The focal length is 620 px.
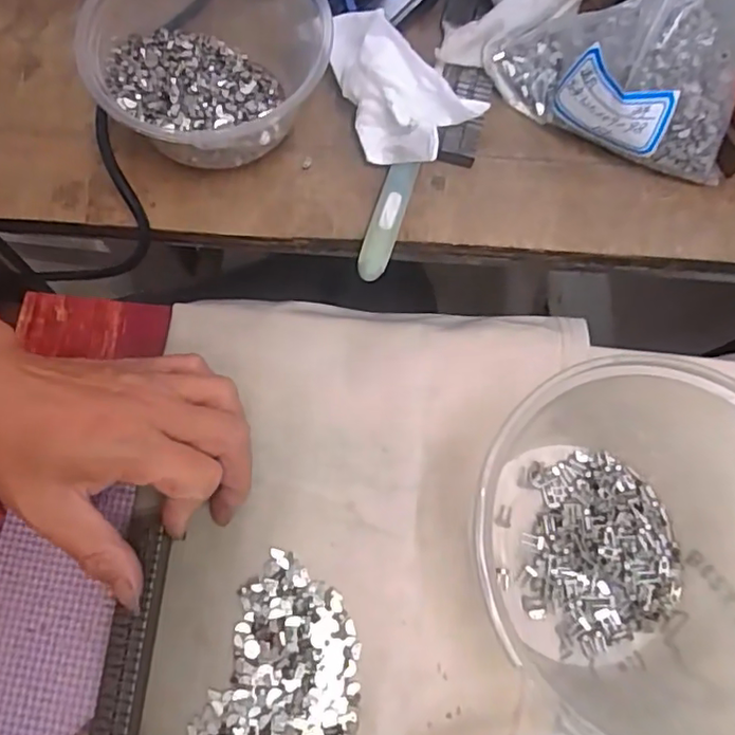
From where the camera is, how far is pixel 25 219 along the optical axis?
300mm

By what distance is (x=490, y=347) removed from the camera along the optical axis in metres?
0.332

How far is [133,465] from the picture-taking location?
0.792 feet

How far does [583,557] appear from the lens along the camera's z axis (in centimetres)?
30.9

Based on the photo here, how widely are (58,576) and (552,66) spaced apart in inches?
13.65

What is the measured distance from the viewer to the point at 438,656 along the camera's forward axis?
0.293 m

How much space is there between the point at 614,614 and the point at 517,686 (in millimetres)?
55

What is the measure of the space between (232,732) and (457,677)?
0.101 m

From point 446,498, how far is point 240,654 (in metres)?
0.117

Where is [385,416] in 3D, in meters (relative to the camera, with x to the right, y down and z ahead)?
(0.008, 0.023, 0.313)

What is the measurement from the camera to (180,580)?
0.933ft

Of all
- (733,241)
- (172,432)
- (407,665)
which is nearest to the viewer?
(172,432)

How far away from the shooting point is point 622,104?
286mm

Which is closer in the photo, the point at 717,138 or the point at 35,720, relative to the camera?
the point at 35,720

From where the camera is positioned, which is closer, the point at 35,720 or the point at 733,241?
the point at 35,720

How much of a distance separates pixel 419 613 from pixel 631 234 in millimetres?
209

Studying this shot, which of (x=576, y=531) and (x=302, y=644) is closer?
(x=302, y=644)

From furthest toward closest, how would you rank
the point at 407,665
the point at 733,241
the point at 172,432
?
1. the point at 733,241
2. the point at 407,665
3. the point at 172,432

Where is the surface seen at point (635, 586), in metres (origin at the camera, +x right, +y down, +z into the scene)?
(0.121, 0.099, 0.308)

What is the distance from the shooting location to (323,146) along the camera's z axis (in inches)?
12.61

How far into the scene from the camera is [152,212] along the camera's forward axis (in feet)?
0.999

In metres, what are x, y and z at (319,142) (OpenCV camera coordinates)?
(-0.026, -0.119, 0.321)

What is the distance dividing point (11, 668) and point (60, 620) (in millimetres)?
28
